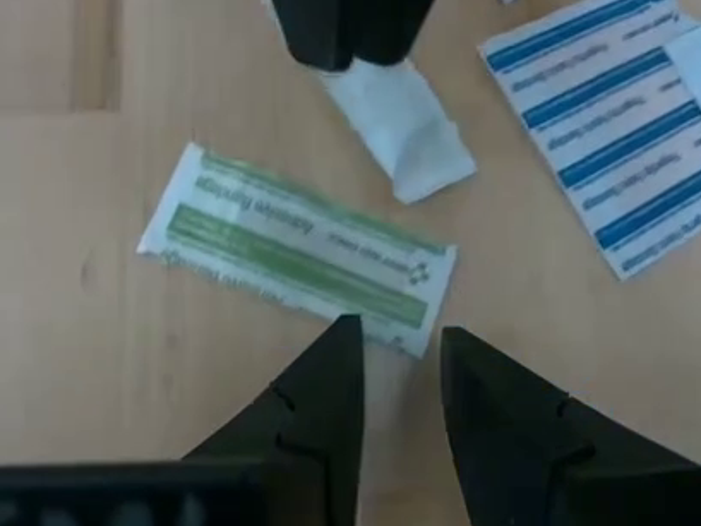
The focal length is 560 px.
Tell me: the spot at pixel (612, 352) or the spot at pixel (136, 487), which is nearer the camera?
The spot at pixel (136, 487) is the nearer one.

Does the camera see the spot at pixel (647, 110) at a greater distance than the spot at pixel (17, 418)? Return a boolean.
True

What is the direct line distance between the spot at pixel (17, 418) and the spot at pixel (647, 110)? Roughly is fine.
The distance is about 15 cm.

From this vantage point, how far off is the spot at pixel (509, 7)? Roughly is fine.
The spot at pixel (509, 7) sits about 13 cm away.

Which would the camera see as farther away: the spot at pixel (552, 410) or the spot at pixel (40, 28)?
The spot at pixel (40, 28), it's more distant.

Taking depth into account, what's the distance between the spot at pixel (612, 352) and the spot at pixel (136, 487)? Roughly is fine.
About 11 cm apart.

